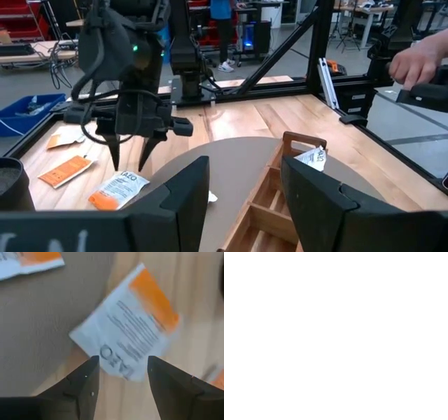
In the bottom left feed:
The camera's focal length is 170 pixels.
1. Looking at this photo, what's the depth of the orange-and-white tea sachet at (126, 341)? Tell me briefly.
From the viewpoint of this photo, the orange-and-white tea sachet at (126, 341) is 13.7 centimeters away.
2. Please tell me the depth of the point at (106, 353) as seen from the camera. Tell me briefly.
The estimated depth of the point at (106, 353) from the camera is 12.9 centimeters.
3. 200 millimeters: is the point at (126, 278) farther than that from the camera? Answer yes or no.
no
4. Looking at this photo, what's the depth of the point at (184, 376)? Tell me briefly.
Relative to the camera, the point at (184, 376) sits at a depth of 7.5 centimeters.
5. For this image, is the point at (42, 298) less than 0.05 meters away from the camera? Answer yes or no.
no
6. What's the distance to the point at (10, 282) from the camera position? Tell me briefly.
From the viewpoint of this photo, the point at (10, 282) is 10.2 centimeters away.
